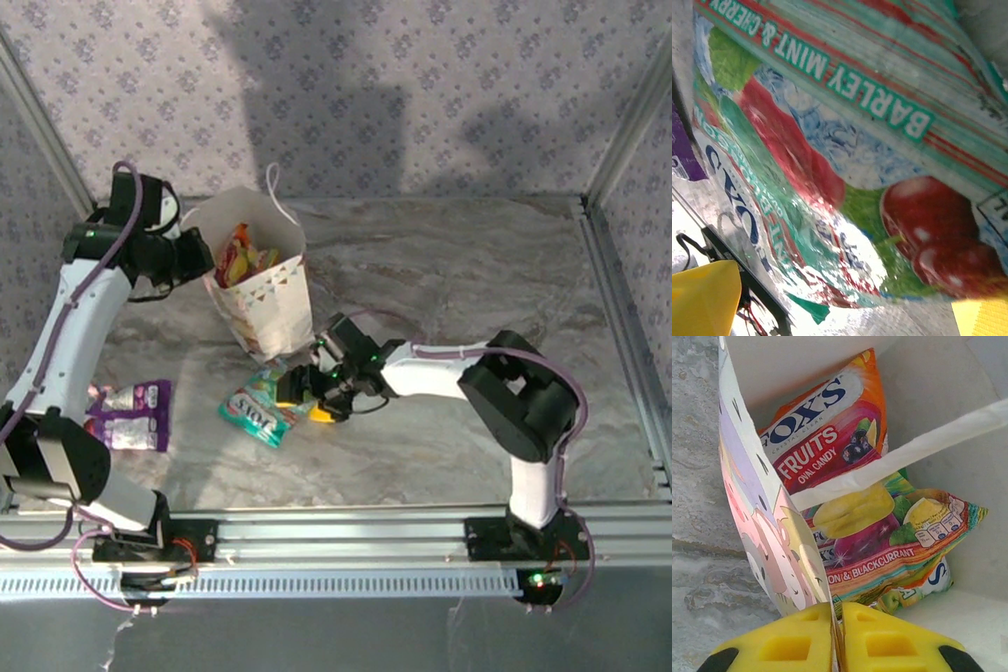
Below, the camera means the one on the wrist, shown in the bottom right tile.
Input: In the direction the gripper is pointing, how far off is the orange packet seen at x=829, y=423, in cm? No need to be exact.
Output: 10
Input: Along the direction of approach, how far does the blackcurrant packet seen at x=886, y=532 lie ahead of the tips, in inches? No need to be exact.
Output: 3
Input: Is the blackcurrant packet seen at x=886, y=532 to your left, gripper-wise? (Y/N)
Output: N
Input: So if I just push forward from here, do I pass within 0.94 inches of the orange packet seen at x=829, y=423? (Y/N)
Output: N
